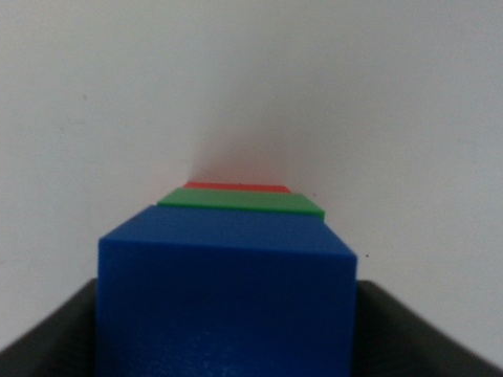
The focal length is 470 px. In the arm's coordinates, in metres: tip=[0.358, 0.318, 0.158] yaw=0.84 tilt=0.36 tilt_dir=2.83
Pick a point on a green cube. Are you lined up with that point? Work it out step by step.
Green cube: pixel (241, 202)
Spot straight below the gripper: (228, 313)
Gap right in the picture ≈ -0.001 m
Gap up in the picture ≈ 0.025 m
Picture right, in the arm's axes = (cos(yaw), sin(yaw)) = (cos(0.84), sin(0.84)) = (0.667, 0.745)
Picture up, in the arm's axes = (-sin(yaw), cos(yaw)) = (-0.745, 0.667)
Move = gap right × picture right + gap up × picture up = -0.001 × (0.667, 0.745) + 0.025 × (-0.745, 0.667) = (-0.019, 0.016) m
New position = tip + move = (0.358, 0.318) + (-0.019, 0.016) = (0.339, 0.334) m
Distance to move = √((-0.019)² + 0.016²) = 0.025 m
Lined up (within 0.02 m)? 0.025 ≥ 0.02, so no
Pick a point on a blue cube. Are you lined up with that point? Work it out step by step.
Blue cube: pixel (228, 305)
Spot straight below the gripper: (228, 313)
Gap right in the picture ≈ 0.002 m
Gap up in the picture ≈ 0.008 m
Picture right, in the arm's axes = (cos(yaw), sin(yaw)) = (cos(0.84), sin(0.84)) = (0.667, 0.745)
Picture up, in the arm's axes = (-sin(yaw), cos(yaw)) = (-0.745, 0.667)
Move = gap right × picture right + gap up × picture up = 0.002 × (0.667, 0.745) + 0.008 × (-0.745, 0.667) = (-0.005, 0.007) m
New position = tip + move = (0.358, 0.318) + (-0.005, 0.007) = (0.353, 0.325) m
Distance to move = √((-0.005)² + 0.007²) = 0.009 m
Lined up (within 0.02 m)? 0.009 < 0.02, so yes
